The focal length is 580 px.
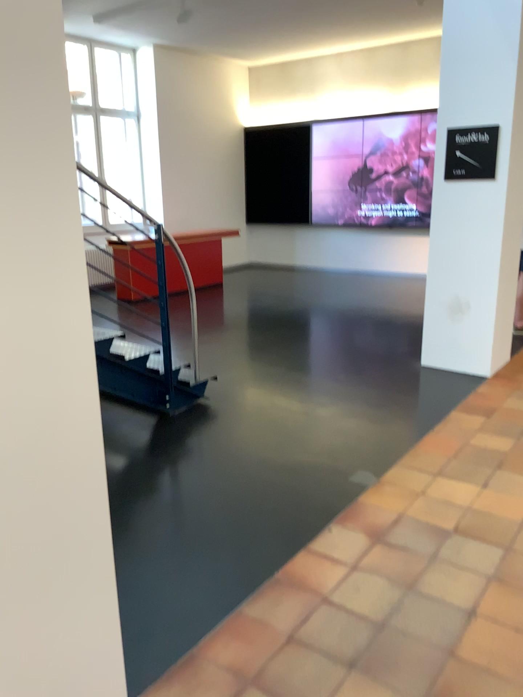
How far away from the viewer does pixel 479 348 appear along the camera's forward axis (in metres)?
4.84

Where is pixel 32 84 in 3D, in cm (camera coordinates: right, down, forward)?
(-50, -56, 128)

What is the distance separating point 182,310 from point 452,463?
2079 millimetres

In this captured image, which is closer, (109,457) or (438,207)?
(109,457)

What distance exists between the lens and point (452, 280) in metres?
4.88

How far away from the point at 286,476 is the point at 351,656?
132 cm

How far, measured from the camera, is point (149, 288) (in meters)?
3.65

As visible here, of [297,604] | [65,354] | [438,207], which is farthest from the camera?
[438,207]

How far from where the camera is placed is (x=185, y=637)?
81.7 inches

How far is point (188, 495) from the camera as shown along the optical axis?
9.92ft

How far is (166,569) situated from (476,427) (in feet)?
7.75

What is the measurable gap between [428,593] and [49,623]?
145 cm

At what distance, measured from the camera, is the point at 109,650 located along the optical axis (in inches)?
68.8

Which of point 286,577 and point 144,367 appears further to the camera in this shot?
point 144,367

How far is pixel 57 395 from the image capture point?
1434 mm

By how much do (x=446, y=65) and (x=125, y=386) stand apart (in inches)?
135

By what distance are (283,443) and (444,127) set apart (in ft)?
9.39

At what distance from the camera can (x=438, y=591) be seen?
229 centimetres

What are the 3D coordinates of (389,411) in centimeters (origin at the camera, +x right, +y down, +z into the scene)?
(93, 51, 419)

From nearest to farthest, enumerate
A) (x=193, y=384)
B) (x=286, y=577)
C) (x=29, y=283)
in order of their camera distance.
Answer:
(x=29, y=283)
(x=286, y=577)
(x=193, y=384)

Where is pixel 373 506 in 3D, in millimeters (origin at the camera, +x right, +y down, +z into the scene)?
(567, 832, 2918)

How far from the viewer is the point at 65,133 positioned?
4.49 feet

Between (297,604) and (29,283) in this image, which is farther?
(297,604)
